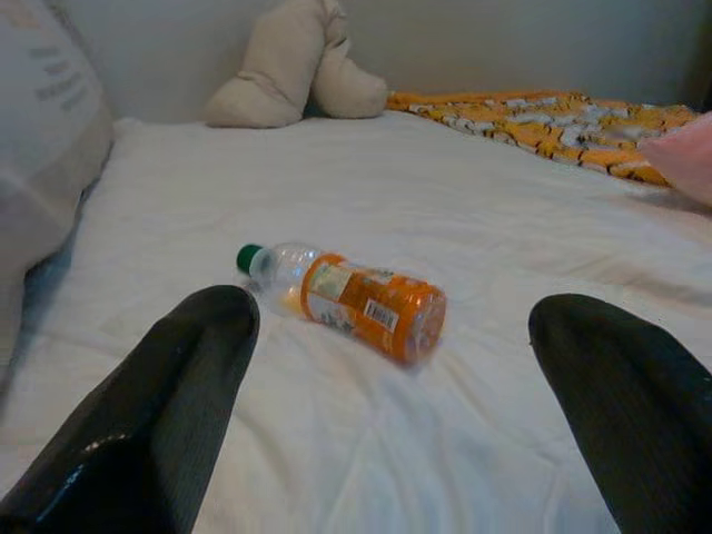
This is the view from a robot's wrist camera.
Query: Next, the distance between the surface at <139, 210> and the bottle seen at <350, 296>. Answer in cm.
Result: 39.7
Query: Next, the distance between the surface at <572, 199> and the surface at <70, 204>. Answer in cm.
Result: 62.6
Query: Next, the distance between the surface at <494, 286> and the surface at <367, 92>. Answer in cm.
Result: 86.9
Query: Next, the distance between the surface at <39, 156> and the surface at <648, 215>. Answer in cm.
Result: 68.3
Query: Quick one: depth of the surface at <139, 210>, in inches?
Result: 23.4
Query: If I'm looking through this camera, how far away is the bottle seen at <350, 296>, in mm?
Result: 328
